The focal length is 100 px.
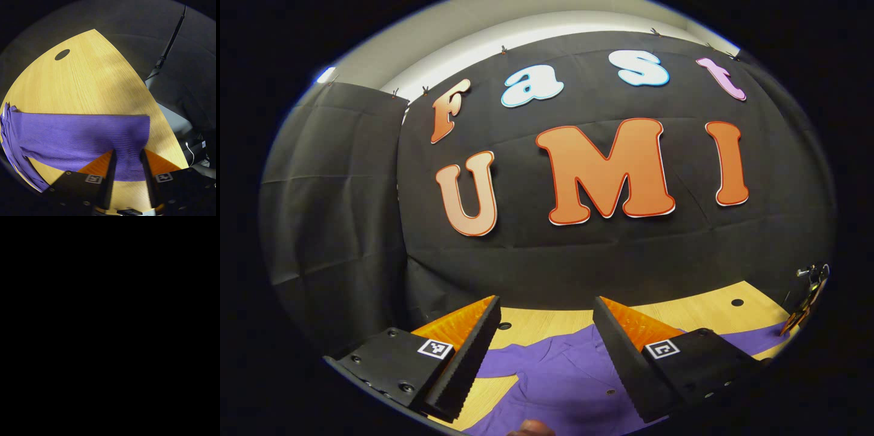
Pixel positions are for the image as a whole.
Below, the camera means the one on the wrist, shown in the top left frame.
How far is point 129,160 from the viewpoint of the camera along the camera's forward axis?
0.127 m

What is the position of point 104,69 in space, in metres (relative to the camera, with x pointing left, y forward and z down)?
(0.010, 0.181, -0.089)

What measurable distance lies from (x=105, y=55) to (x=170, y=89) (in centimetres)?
66.7

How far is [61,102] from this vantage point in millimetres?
182

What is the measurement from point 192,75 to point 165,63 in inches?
8.45

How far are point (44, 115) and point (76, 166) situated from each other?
5.51 inches

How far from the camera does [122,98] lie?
0.160 meters

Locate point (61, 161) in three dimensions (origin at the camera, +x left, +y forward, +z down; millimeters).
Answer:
(98, 147, 116)

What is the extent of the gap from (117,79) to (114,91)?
29 millimetres

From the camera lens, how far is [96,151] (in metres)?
0.144

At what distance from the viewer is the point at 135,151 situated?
0.131 metres

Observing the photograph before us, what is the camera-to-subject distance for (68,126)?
0.167m

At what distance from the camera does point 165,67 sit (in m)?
0.540

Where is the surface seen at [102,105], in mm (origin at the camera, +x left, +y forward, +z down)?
(10, 163, -4)

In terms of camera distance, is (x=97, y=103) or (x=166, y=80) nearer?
(x=97, y=103)

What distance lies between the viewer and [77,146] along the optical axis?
5.97 inches

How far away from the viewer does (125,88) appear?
0.163m

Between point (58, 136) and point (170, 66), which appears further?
point (170, 66)

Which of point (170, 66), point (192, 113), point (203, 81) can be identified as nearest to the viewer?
point (203, 81)

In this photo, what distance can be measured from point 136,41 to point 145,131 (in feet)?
1.548

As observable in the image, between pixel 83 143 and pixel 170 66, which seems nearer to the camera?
pixel 83 143

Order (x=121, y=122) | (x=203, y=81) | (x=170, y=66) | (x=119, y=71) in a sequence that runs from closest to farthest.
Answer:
(x=121, y=122) < (x=119, y=71) < (x=203, y=81) < (x=170, y=66)

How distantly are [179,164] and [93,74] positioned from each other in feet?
0.850
